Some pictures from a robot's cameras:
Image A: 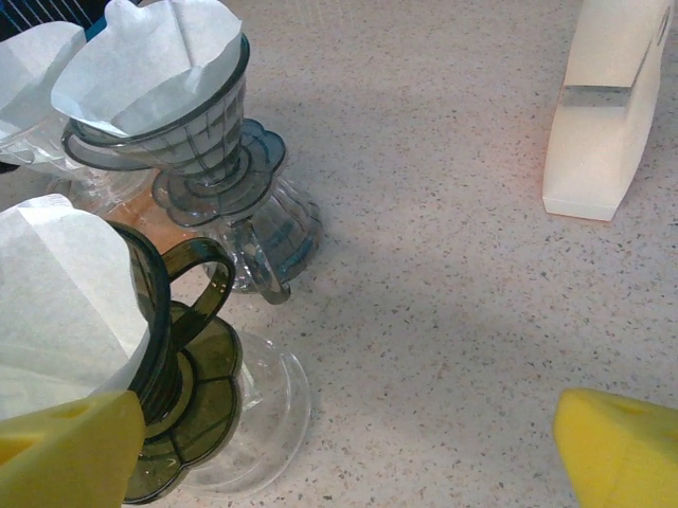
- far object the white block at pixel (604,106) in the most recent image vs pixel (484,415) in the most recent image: The white block at pixel (604,106) in the most recent image
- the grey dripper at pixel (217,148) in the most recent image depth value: 23 cm
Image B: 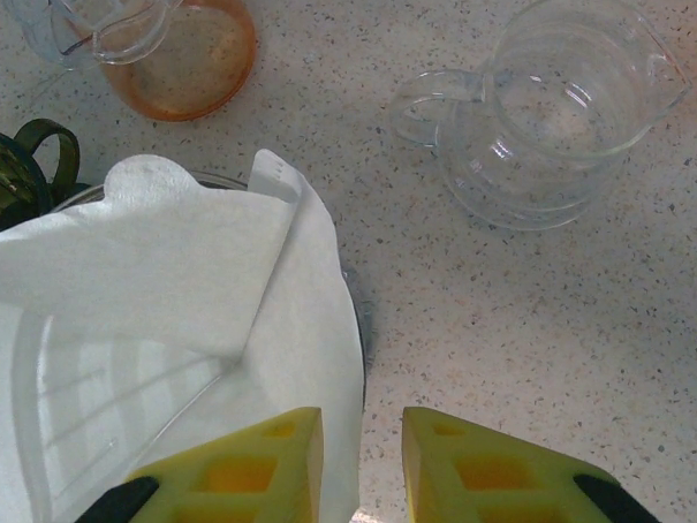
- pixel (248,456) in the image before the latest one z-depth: 27 cm
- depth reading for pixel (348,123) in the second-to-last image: 43 cm
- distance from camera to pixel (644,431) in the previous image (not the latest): 7 cm
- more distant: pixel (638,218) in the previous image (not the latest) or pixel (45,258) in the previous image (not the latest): Pixel (638,218) in the previous image (not the latest)
